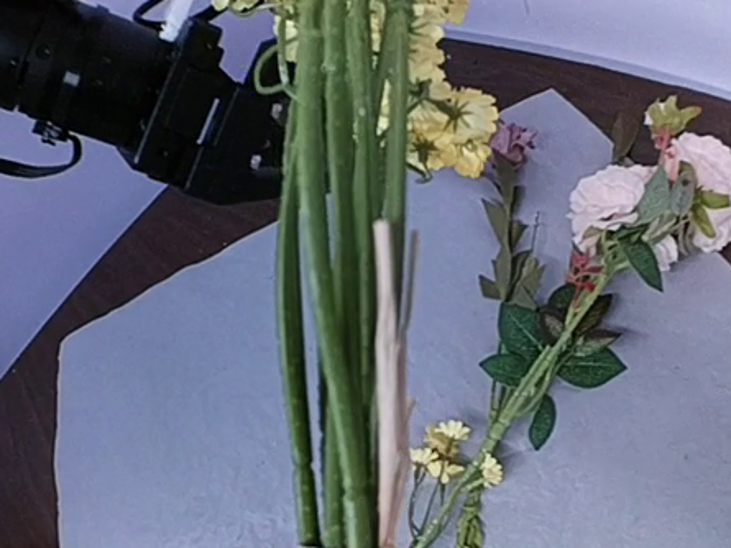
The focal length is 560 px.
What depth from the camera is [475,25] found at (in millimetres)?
580

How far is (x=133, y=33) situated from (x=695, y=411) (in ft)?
1.126

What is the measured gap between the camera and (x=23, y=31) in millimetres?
179

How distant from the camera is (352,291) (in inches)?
3.16

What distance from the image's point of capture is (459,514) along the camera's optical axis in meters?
0.288

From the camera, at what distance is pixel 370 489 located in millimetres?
75

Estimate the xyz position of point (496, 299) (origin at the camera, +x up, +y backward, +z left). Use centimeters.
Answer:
(-1.7, -36.5, -8.7)

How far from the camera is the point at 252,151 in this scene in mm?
206

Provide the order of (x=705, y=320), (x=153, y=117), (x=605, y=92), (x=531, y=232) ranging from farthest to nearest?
(x=605, y=92)
(x=531, y=232)
(x=705, y=320)
(x=153, y=117)

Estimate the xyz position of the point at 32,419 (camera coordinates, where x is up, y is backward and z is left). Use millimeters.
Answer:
(-137, -455, 319)

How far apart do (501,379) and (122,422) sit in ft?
0.987

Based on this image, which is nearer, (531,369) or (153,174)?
(153,174)

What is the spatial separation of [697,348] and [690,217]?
8.3 centimetres

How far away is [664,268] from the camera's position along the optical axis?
316 mm

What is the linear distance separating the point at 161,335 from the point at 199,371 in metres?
0.064

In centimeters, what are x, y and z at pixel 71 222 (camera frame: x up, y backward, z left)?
(6.1, -56.9, 33.1)

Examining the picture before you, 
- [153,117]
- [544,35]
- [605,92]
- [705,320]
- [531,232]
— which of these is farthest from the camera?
[544,35]

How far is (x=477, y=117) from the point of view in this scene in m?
0.148

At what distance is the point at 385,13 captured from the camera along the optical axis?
0.106 metres

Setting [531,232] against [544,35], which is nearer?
[531,232]

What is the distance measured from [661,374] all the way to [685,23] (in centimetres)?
31.9

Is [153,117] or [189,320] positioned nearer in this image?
[153,117]

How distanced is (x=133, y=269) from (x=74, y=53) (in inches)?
14.31
